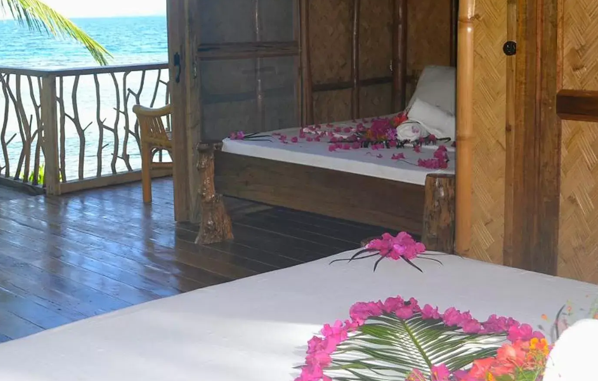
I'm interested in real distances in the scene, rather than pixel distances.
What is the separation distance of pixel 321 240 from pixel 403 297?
9.07 feet

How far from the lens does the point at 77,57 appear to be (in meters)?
23.8

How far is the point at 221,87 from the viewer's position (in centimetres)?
545

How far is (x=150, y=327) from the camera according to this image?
1.99m

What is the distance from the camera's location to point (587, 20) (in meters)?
3.12

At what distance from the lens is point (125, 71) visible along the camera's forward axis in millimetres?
6818

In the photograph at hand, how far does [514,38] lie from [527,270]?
0.78 meters

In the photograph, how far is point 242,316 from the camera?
2069 mm

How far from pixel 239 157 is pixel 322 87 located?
153cm

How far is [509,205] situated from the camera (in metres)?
3.28

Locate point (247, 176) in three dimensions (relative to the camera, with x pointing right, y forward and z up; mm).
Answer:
(-256, 4621, 71)

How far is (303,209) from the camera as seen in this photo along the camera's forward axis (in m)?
4.42

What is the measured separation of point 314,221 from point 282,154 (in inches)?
42.4

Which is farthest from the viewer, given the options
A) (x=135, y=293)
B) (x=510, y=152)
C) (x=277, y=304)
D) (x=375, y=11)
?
(x=375, y=11)

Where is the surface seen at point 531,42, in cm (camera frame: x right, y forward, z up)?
(78, 317, 50)

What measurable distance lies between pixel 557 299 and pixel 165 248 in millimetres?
2884

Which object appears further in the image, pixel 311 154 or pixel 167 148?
pixel 167 148

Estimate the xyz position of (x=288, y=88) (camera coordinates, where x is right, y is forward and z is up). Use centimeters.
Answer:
(-7, 582, 64)

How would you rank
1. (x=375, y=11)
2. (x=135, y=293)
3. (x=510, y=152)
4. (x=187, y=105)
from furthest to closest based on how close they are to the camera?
(x=375, y=11) → (x=187, y=105) → (x=135, y=293) → (x=510, y=152)

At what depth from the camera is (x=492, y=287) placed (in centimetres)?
227

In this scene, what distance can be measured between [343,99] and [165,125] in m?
1.21

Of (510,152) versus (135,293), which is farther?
(135,293)

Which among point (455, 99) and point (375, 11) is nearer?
point (455, 99)
